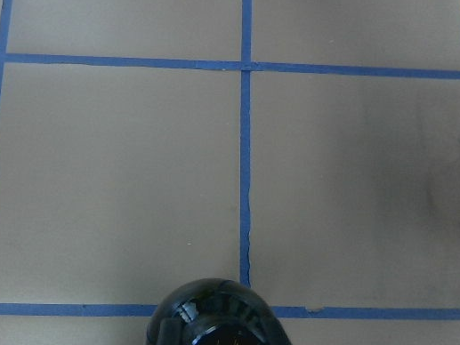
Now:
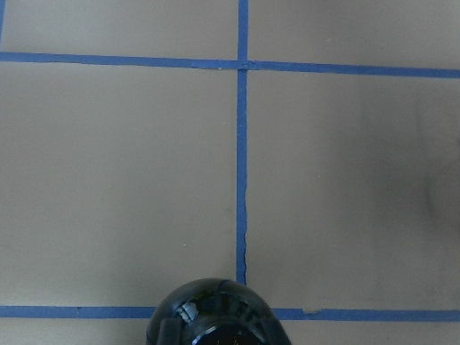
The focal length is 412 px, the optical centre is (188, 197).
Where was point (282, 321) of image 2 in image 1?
[283, 320]
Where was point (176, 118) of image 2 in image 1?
[180, 119]
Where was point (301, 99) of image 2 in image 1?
[303, 99]
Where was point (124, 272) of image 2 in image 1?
[129, 270]
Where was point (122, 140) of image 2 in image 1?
[127, 141]
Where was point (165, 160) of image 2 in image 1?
[169, 160]
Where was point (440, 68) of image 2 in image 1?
[442, 69]
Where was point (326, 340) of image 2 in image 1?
[329, 338]
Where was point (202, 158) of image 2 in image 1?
[206, 158]
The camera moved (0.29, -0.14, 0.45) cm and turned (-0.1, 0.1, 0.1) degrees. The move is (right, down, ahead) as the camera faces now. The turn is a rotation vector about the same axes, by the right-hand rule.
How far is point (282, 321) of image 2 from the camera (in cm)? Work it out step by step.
In image 1: (283, 320)
Lens distortion: small
Without the rotation = (283, 320) rotated by (0.1, -0.1, -0.1) degrees = (282, 319)
Disparity in y = 319 - 321 = -2 px, too small to triangulate
Depth by eye: about 36.5 cm
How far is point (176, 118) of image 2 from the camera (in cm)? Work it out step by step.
In image 1: (180, 119)
Lens distortion: small
Without the rotation = (180, 119) rotated by (0.1, -0.1, -0.1) degrees = (179, 118)
Disparity in x = 179 - 176 = 3 px, too small to triangulate
Depth by eye: about 39.9 cm
